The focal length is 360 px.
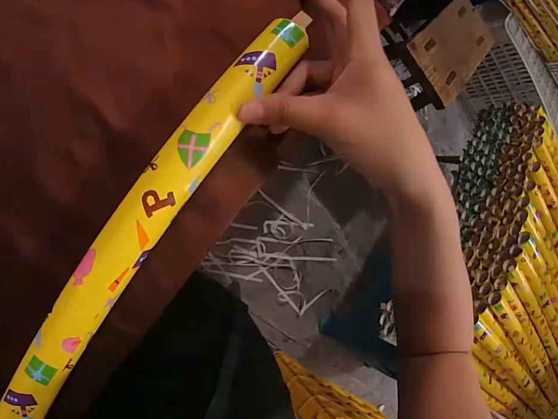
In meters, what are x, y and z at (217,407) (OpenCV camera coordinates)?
(-0.061, 0.205, 0.335)

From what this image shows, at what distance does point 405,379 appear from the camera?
30.4 centimetres

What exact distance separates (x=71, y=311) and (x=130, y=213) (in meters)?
0.066

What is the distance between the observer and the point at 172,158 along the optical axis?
0.194m

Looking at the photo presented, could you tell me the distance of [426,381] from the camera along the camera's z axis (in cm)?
27.9

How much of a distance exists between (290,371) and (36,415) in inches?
36.70

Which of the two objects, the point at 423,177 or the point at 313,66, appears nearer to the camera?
the point at 423,177

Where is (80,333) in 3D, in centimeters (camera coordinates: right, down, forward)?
(-11.5, 7.0, 17.9)

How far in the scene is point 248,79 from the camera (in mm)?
205

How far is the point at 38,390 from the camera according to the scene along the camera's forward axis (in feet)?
0.549

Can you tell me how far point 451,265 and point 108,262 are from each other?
0.228m

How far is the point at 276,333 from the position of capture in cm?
110.8

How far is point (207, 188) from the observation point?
8.82 inches

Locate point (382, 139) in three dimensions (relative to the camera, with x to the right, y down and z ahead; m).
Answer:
(0.056, -0.038, 0.189)

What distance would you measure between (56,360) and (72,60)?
0.192 metres

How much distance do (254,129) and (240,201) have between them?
4.8 cm

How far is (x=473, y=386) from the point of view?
257 millimetres

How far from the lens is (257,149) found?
23.5cm

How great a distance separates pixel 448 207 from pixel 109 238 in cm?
21.0
